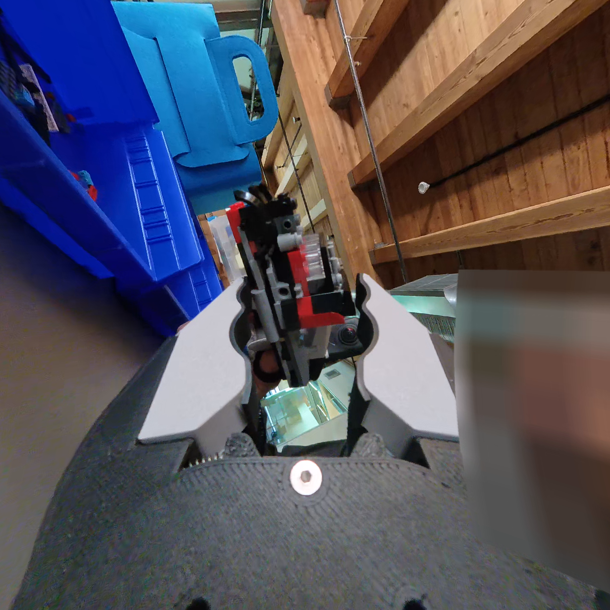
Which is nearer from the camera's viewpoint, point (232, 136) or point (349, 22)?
point (232, 136)

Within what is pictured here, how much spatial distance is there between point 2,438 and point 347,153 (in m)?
4.535

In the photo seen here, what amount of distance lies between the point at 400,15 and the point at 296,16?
71.52 inches

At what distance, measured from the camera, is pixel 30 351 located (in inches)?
6.00

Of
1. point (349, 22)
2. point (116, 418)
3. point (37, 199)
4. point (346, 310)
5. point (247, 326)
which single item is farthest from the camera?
point (349, 22)

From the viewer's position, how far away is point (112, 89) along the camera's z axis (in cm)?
33.7

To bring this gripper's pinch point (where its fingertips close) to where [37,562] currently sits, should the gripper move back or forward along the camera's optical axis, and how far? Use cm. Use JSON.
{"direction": "back", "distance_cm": 10.9}

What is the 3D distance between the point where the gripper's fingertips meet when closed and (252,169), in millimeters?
473

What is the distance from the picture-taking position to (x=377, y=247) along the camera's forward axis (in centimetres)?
403.3

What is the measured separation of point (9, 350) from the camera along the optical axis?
0.140m

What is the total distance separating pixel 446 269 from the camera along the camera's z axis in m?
3.143

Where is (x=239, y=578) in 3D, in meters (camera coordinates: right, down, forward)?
(-0.010, 0.042, 0.039)

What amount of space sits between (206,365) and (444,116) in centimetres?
316.4

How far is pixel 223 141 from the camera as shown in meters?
0.493

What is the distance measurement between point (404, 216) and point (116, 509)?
3941 mm

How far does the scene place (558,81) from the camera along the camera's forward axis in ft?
5.708

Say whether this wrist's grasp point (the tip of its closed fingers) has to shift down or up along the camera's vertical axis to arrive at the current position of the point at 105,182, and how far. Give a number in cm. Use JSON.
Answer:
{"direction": "up", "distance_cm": 13.4}

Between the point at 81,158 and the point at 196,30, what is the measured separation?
358 mm

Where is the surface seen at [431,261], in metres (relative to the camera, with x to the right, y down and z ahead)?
(1.646, -0.561, 3.336)

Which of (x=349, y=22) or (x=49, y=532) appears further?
(x=349, y=22)

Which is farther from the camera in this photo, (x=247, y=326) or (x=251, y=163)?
(x=251, y=163)

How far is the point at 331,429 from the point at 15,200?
14.853 ft

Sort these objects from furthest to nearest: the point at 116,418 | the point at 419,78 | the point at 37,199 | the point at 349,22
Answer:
the point at 349,22 → the point at 419,78 → the point at 37,199 → the point at 116,418

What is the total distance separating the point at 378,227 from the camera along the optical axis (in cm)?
412.5

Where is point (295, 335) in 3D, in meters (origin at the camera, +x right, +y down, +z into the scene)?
(-0.005, 0.017, 0.145)

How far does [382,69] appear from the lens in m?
3.032

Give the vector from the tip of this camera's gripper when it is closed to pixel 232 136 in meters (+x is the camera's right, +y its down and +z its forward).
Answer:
(-0.140, -0.311, 0.344)
